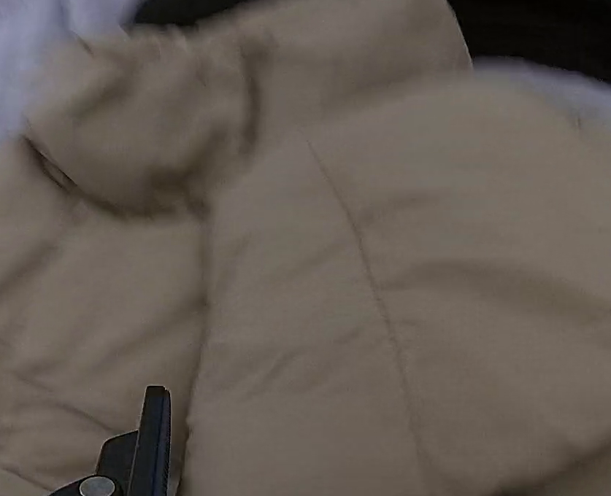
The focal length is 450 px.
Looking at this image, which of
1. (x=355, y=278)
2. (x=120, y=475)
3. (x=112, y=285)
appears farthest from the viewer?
(x=112, y=285)

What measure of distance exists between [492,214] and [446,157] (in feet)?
0.073

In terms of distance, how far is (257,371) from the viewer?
0.101 m

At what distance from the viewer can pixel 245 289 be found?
0.117 metres

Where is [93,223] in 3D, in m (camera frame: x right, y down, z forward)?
(-0.088, -0.011, 0.172)

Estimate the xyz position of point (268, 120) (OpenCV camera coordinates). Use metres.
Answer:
(-0.012, -0.046, 0.156)

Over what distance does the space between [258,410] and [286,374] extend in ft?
0.034

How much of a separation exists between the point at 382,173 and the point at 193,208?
0.250 ft

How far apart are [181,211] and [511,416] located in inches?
5.24

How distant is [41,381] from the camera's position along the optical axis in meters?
0.131

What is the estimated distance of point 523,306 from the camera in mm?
96

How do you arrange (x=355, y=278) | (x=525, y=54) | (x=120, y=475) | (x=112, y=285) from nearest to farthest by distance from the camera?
(x=120, y=475) → (x=355, y=278) → (x=112, y=285) → (x=525, y=54)

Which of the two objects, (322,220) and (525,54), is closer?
(322,220)

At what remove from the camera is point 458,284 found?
103 mm

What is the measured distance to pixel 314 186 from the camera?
0.429 feet

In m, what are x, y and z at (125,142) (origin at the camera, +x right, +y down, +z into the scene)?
(-0.068, -0.042, 0.159)

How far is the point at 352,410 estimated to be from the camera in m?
0.090

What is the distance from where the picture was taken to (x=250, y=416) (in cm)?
9.4

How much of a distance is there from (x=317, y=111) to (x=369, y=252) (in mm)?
63

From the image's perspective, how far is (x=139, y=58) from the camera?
16.9cm

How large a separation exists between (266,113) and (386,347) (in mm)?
97
